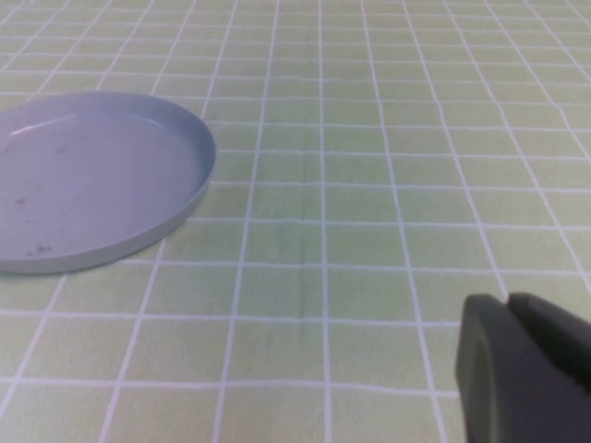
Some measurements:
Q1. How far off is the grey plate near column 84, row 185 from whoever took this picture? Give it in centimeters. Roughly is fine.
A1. Estimated at 42 cm.

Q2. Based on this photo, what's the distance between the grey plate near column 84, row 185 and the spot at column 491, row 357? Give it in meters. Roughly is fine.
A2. My estimate is 0.38 m.

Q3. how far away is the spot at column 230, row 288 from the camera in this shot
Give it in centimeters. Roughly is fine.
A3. Roughly 34 cm from the viewpoint.

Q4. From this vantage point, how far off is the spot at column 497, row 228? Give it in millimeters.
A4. About 383 mm.

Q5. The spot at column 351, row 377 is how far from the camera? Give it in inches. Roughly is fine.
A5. 11 in or so.

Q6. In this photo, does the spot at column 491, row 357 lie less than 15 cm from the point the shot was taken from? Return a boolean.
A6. true

